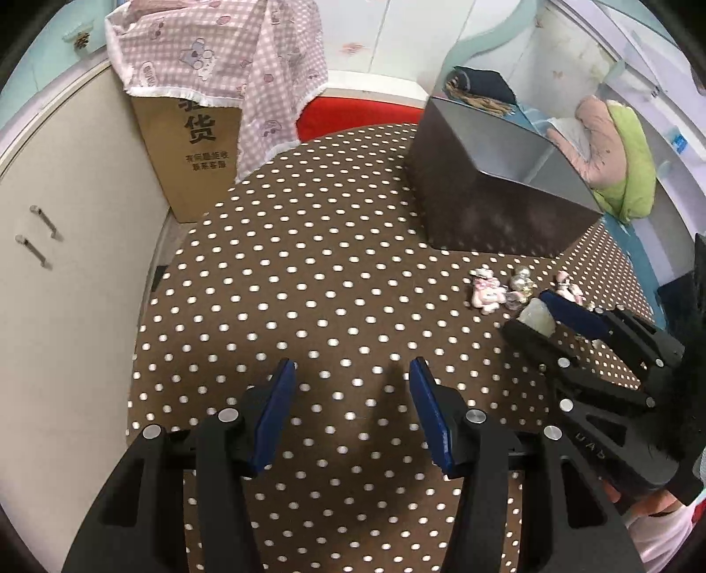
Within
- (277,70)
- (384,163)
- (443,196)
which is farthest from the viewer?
(277,70)

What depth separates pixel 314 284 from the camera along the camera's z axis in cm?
15.2

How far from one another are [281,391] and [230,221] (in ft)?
0.395

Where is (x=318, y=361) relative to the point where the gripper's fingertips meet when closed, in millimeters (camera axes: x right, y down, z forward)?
(-17, -2, 3)

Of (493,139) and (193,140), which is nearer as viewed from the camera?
(493,139)

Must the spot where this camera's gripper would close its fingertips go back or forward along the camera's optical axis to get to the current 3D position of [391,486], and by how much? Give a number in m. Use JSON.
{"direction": "back", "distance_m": 0.020}

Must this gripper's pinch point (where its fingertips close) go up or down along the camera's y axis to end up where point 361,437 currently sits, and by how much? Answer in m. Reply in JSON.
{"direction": "down", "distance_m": 0.034}

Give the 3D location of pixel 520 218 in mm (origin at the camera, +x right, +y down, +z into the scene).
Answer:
(111, -52, 154)

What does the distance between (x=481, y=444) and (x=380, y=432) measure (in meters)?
0.071

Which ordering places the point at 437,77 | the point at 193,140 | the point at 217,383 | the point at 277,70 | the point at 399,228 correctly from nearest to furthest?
the point at 217,383 → the point at 399,228 → the point at 277,70 → the point at 193,140 → the point at 437,77

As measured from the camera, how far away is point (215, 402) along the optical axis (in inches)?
4.53

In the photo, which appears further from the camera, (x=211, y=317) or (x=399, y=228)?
(x=399, y=228)

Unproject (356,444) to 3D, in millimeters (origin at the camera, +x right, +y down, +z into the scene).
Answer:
(1, 72, 118)

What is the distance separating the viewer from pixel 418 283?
164 millimetres

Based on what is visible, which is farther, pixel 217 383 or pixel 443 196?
pixel 443 196

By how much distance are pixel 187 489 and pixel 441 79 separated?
1.716 metres

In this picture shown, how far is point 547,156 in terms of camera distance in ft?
0.635

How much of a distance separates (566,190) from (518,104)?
1728mm

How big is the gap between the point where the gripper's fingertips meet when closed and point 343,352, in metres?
0.011

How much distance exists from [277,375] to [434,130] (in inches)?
6.82

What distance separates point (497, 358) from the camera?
150mm

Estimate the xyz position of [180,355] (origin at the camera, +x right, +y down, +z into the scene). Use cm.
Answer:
(-9.2, 3.2, 12.1)

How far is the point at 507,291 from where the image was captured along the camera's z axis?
17.3cm

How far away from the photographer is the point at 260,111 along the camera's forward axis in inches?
21.42

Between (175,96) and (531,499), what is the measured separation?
884mm

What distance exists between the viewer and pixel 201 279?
14.1cm

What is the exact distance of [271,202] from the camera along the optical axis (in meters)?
0.173
